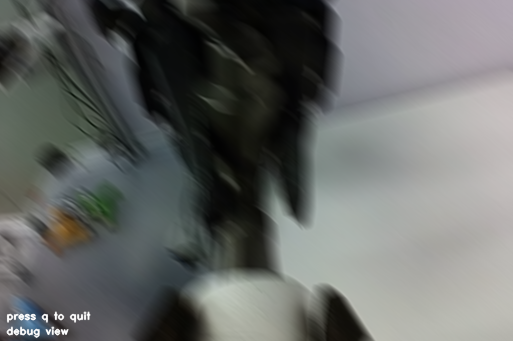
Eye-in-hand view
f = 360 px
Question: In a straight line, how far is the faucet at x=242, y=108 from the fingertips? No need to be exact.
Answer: 61 mm

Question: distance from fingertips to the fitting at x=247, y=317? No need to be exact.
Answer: 17 mm

